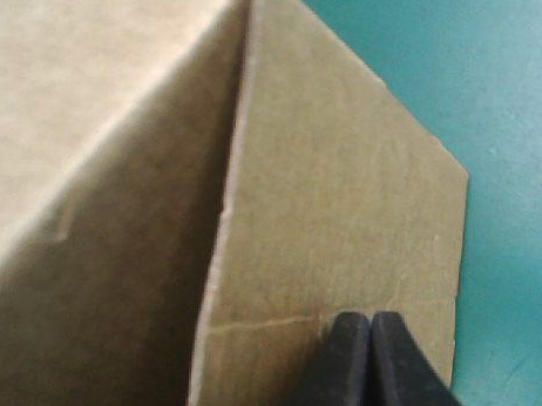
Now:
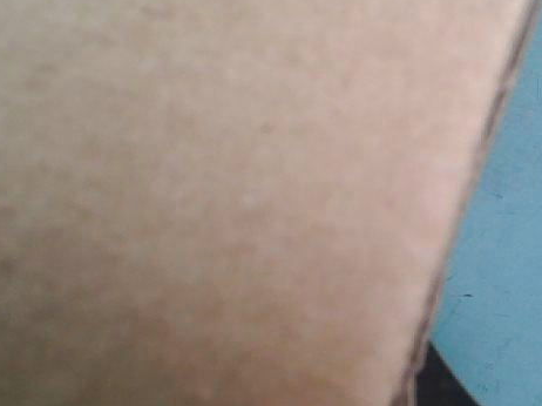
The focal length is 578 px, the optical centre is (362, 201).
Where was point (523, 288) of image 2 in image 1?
out of view
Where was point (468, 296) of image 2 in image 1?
out of view
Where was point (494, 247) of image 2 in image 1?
out of view
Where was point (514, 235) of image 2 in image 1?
out of view
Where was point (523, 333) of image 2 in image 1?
out of view
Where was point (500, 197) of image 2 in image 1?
out of view
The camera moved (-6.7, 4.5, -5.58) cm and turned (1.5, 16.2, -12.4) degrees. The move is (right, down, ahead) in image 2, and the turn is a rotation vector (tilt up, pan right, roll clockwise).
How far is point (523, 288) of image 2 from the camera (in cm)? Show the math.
Same point in image 1: out of view, so can't triangulate
Depth by eye ≈ 30.0 cm
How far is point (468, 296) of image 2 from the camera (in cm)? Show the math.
Same point in image 1: out of view, so can't triangulate
Depth by eye ≈ 30.0 cm
